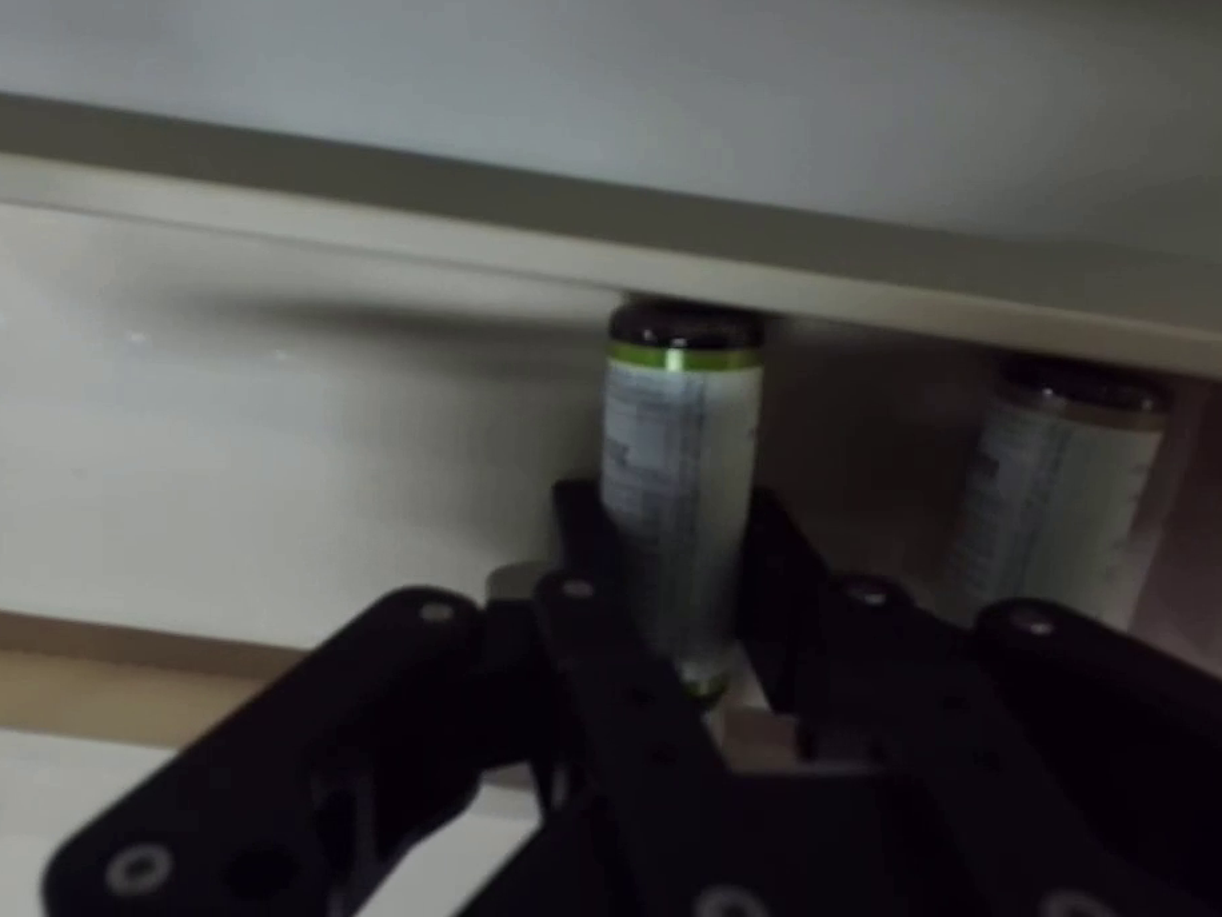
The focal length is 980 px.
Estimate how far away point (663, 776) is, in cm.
8.6
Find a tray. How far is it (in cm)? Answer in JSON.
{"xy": [168, 199], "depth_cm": 13.9}
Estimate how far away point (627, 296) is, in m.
0.162
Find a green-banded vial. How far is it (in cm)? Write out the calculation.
Location: (682, 503)
Edge pixels: (599, 490), (750, 501)
Apparent size = sqrt((750 - 599)**2 + (501 - 490)**2) = 151 px
Actual size ~ 2.3 cm
Depth = focal length * actual size / apparent size = 980 * 2.3 / 151 = 14.9 cm
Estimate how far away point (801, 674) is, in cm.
13.3
